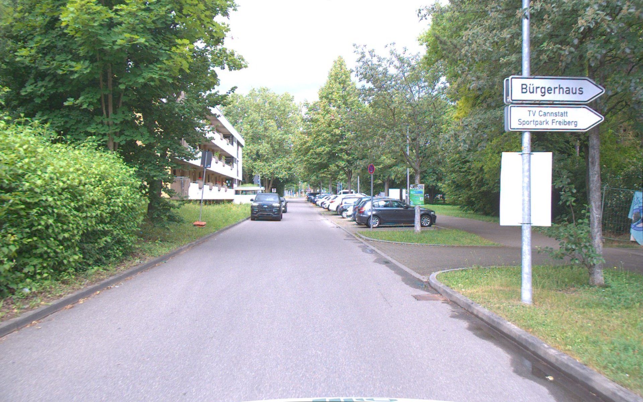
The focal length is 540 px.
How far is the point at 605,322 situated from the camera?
21.7 feet

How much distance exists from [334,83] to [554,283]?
129 ft

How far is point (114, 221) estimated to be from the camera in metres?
10.7

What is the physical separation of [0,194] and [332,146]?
128ft

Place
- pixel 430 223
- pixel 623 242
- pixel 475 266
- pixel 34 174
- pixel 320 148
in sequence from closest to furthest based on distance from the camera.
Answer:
pixel 34 174 → pixel 475 266 → pixel 623 242 → pixel 430 223 → pixel 320 148

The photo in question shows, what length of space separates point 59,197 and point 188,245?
308 inches

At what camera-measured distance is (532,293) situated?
26.9ft

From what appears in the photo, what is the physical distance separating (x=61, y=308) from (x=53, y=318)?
0.29 meters

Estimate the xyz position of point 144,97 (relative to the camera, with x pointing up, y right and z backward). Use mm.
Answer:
(2635, -5037, -14938)

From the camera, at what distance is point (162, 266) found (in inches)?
480

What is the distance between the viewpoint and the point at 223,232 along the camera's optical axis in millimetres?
23147

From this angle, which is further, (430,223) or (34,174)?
(430,223)

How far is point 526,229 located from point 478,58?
1649 centimetres

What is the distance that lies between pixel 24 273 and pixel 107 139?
241 inches

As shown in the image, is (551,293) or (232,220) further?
(232,220)

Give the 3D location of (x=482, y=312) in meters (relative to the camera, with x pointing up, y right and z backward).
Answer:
(-1.49, 2.11, -7.35)

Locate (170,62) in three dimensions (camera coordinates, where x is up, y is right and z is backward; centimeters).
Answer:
(292, -355, -1227)

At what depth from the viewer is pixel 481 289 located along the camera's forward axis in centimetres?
904

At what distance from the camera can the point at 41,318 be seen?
655 centimetres

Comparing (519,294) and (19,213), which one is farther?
(519,294)

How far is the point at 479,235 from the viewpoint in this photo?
859 inches

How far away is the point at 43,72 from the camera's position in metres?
12.8

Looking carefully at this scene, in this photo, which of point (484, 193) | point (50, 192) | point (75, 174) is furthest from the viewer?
point (484, 193)
